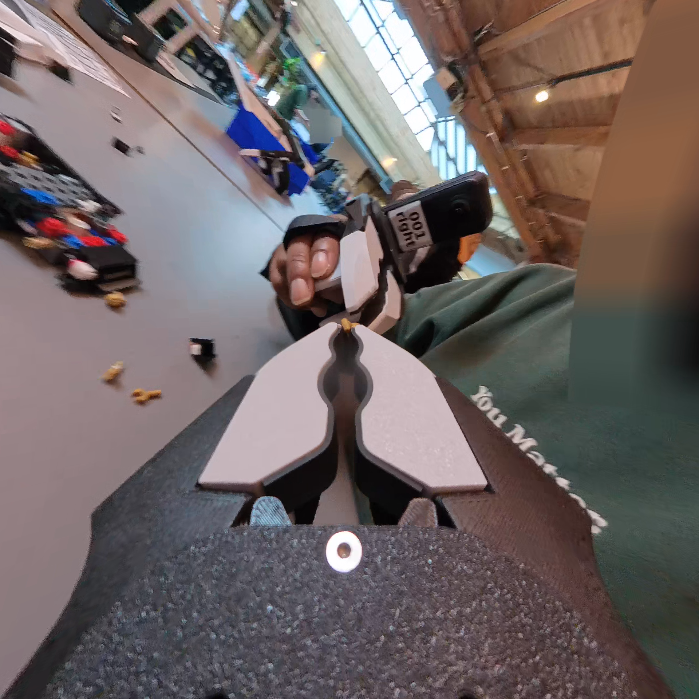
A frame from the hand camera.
Nearer to camera: the point at (549, 204), or the point at (58, 366)? The point at (58, 366).
please estimate depth for the point at (65, 47)
[centimeters] A rough figure will do. Write numbers in words. Thirty-seven centimetres.
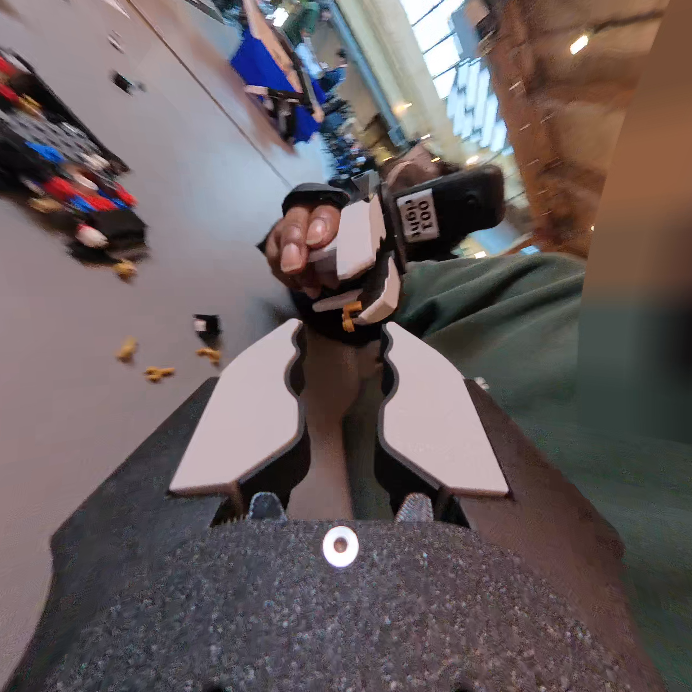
Nearer to camera: the point at (158, 156), or the point at (437, 81)? The point at (158, 156).
please estimate depth for the point at (185, 6)
[centimeters] A rough figure will do. Write numbers in words. Seventy-one centimetres.
